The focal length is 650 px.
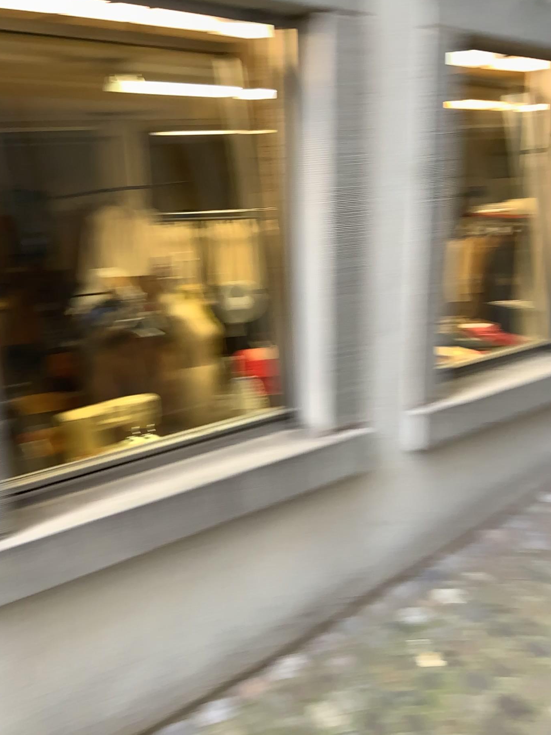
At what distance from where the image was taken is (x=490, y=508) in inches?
105

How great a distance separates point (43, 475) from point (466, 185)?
7.17 ft

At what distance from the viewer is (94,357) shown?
362 centimetres

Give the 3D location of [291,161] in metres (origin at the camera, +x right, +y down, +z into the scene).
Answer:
(0.04, -0.56, 1.74)

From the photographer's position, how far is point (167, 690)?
1.83 metres

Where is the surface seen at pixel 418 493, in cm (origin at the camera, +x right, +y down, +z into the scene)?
(53, 47, 242)

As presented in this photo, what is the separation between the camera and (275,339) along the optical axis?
189 centimetres

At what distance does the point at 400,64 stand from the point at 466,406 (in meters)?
1.23

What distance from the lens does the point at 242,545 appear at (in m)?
1.91

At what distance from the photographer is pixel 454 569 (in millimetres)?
2301

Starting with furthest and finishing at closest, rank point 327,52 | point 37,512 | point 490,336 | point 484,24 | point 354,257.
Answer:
point 490,336
point 484,24
point 354,257
point 327,52
point 37,512

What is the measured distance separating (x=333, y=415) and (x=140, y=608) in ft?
2.62

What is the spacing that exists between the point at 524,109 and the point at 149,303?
234 centimetres

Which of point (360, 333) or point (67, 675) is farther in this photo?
point (360, 333)

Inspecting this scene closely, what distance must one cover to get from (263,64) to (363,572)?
1.67 meters

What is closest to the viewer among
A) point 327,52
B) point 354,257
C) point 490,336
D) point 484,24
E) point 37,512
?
point 37,512

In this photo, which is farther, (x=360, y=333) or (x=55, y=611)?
(x=360, y=333)

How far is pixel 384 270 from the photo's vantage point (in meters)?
2.05

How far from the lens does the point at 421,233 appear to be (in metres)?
2.17

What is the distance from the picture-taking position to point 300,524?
204 cm

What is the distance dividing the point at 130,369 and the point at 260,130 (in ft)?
6.78

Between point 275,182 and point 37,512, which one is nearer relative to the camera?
point 37,512

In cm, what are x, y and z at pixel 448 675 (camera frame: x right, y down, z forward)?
(49, 88, 185)
